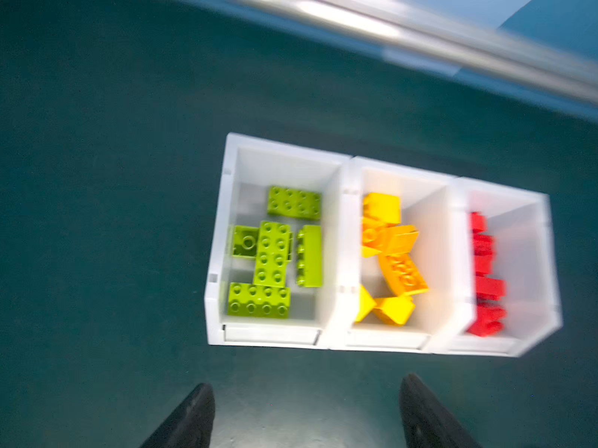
Question: Tell me how far it is between the yellow bin seen at x=404, y=182 and pixel x=322, y=377. Use meters. Use a full sentence.
Answer: The yellow bin seen at x=404, y=182 and pixel x=322, y=377 sit about 0.219m from each other.

Question: Roughly how far is the red bin seen at x=508, y=217 from the green bin seen at x=283, y=166 in the actual scene, in meters? Use a full sentence.
Answer: In the real scene, the red bin seen at x=508, y=217 and the green bin seen at x=283, y=166 are separated by 0.286m, point to point.

Question: I want the one farther from the camera, the red bin seen at x=508, y=217 or the green bin seen at x=283, y=166. Use a full sentence.
Answer: Of the red bin seen at x=508, y=217 and the green bin seen at x=283, y=166, the camera is farther from the red bin.

Question: depth from camera for the yellow bin seen at x=404, y=182
Use meters. Use a full sentence.
Answer: The yellow bin seen at x=404, y=182 appears at a camera distance of 0.272m.

Question: Can you tell how far pixel x=515, y=241 is from the camera, in meters? Use a full sentence.
Answer: Looking through the camera, pixel x=515, y=241 is about 0.299m away.

Question: For this image, is pixel x=320, y=189 less than 0.5m away from the camera? (yes/no)
Answer: Yes

Question: Estimate how far from the lens pixel x=388, y=354 is. Use meters. Use a full sentence.
Answer: From the lens, pixel x=388, y=354 is about 0.287m away.

Question: Can you tell how far pixel x=466, y=126 is from the camera, in meters? Use a full sentence.
Answer: The camera is separated from pixel x=466, y=126 by 0.390m.

